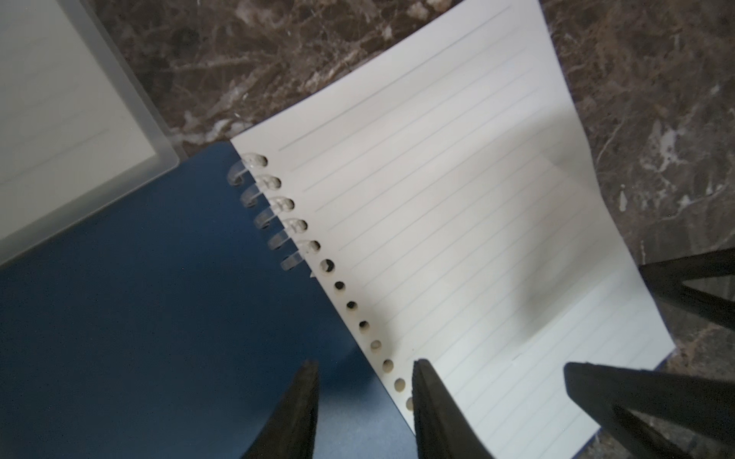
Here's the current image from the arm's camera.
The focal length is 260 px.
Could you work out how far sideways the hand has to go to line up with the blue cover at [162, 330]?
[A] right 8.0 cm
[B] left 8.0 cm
[B]
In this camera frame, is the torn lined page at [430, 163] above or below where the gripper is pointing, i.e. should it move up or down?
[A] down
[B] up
[B]
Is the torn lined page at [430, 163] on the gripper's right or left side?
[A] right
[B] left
[A]
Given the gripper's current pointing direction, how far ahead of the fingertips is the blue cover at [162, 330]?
1.1 cm
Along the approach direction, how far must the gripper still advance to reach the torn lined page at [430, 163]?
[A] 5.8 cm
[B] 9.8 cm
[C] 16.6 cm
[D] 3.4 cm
[A]
